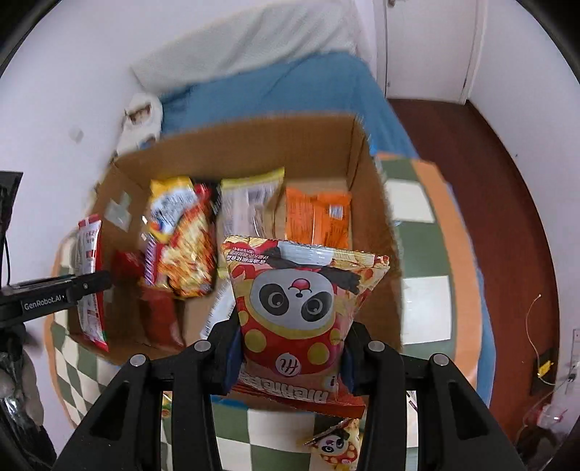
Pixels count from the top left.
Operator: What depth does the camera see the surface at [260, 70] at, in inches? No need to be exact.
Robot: 44 inches
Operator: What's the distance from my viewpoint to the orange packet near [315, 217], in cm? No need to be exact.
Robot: 27 centimetres
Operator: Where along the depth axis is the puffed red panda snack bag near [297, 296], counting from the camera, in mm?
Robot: 83 millimetres
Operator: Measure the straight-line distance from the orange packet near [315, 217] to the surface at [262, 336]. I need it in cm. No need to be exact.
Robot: 20 centimetres
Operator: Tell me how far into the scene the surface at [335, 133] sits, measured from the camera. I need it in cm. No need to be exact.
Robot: 23 centimetres
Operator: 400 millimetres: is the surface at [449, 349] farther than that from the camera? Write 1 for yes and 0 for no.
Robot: 0
